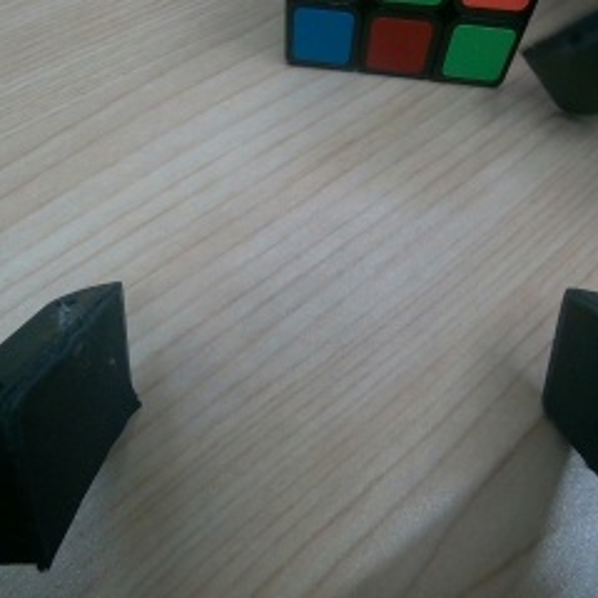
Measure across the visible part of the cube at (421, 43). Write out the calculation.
Real size ~ 5.5 cm
Edge pixels: (287, 43), (517, 43)
Size in the image = 517 - 287 = 230 px
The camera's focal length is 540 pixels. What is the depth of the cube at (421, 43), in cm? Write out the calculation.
Distance = focal length * real size / size in the image = 540 * 5.5 / 230 = 12.9 cm
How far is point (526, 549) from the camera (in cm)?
8.9
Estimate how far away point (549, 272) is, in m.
0.114
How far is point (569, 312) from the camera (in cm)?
8.3
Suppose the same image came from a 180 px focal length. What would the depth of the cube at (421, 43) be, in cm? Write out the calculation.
Distance = focal length * real size / size in the image = 180 * 5.5 / 230 = 4.3 cm
